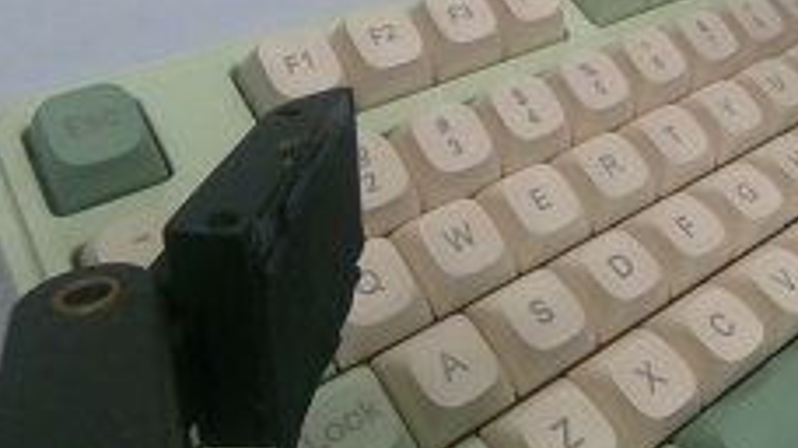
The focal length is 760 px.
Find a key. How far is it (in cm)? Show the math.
Location: (449, 386)
Edge pixels: (417, 333), (474, 429)
Span in pixels = √((474 - 417)² + (429 - 333)²) = 112 px
True span ≈ 1.8 cm
Distance = focal length · true span / span in pixels = 760 · 1.8 / 112 = 12.2 cm
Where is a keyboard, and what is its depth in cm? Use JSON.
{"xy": [610, 383], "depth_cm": 12.7}
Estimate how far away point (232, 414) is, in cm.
7.2
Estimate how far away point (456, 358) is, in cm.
12.3
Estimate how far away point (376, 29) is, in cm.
15.7
